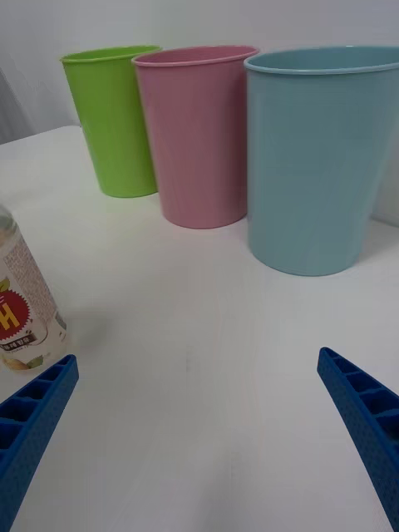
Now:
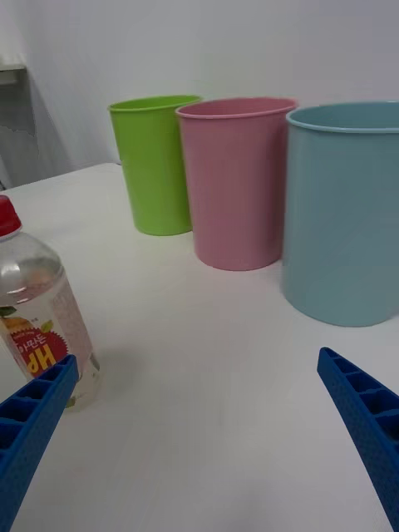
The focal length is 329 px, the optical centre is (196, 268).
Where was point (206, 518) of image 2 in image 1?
[175, 456]
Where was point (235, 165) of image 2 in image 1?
[196, 116]
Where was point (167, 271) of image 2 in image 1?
[134, 232]
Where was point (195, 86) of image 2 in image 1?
[155, 35]
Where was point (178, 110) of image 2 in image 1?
[135, 59]
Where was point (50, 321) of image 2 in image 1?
[6, 278]
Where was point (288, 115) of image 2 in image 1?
[247, 60]
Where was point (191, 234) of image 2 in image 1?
[157, 195]
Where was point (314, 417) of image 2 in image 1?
[278, 361]
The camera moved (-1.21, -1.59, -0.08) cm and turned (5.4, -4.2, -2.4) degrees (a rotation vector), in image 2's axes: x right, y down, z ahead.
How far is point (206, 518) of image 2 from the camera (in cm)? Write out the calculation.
Same point in image 1: (175, 456)
Lens distortion: too large to triangulate
Estimated depth ≈ 23.5 cm
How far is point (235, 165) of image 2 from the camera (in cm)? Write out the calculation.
Same point in image 1: (196, 116)
Lens distortion: small
Corrected for the turn = (196, 116) rotated by (-5.4, 4.2, 2.4) degrees = (225, 152)
Parallax in y = 152 - 165 = -13 px
Pixels from centre = 152 - 268 = -116 px
Depth = (focal length * move down - pixels from centre * move ahead) / parallax = (329 * (-1.59) - (-116) * (-0.08)) / (-13) = (-523.11 - 9.28) / (-13) = -532.39 / (-13) = 41.0 cm
